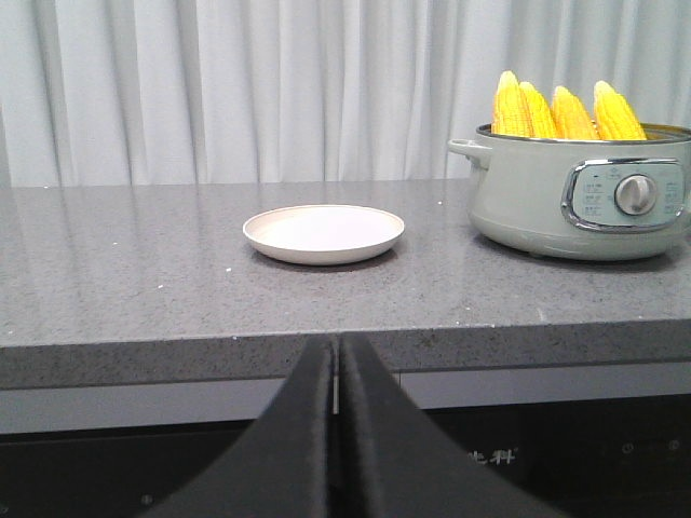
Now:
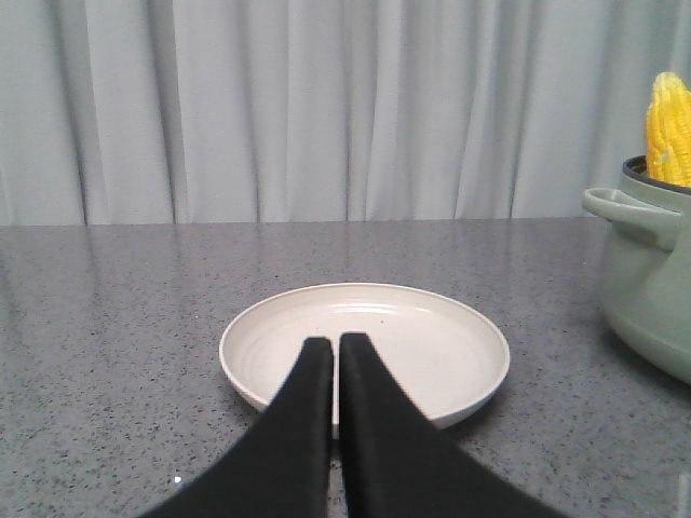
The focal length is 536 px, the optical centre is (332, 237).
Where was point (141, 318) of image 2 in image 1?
[189, 228]
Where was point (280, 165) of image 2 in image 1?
[274, 141]
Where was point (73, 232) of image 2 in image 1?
[125, 190]
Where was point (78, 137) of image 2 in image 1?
[126, 121]
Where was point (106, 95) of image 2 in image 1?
[148, 90]
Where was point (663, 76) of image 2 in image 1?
[504, 74]
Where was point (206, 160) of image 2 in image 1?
[221, 137]
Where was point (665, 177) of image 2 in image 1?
[497, 131]
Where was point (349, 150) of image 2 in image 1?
[325, 129]
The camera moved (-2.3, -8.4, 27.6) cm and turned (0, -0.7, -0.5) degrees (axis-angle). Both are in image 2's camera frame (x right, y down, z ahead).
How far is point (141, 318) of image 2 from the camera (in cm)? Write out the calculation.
Same point in image 1: (189, 228)
Lens distortion: small
Without the rotation = (189, 228) rotated by (0, 0.7, 0.5) degrees = (196, 227)
Shift in y = 227 - 318 = -91 px
Pixels from centre = 227 - 237 = -10 px
Depth = (focal length * move down - pixels from centre * move ahead) / shift = (536 * (-8.4) - (-10) * 27.6) / (-91) = (-4502.4 - (-276)) / (-91) = -4226.4 / (-91) = 46.4 cm
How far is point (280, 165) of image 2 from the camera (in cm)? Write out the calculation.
Same point in image 1: (274, 141)
Lens distortion: small
Without the rotation = (274, 141) rotated by (0, 0.7, 0.5) degrees = (281, 141)
Shift in y = 141 - 165 = -24 px
Pixels from centre = 141 - 237 = -96 px
Depth = (focal length * move down - pixels from centre * move ahead) / shift = (536 * (-8.4) - (-96) * 27.6) / (-24) = (-4502.4 - (-2649.6)) / (-24) = -1852.8 / (-24) = 77.2 cm
